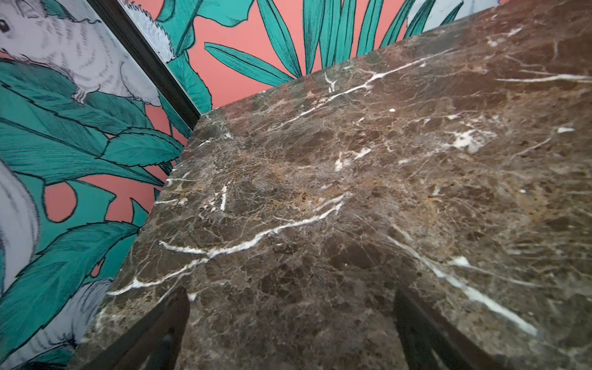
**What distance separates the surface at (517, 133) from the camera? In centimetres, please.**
17.6 centimetres

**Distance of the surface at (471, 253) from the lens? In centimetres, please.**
13.8 centimetres

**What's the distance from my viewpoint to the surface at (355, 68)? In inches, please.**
13.4 inches

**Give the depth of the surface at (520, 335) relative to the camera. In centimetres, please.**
11.0 centimetres

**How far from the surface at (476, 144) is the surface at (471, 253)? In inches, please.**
3.9 inches

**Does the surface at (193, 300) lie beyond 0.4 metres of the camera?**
nope

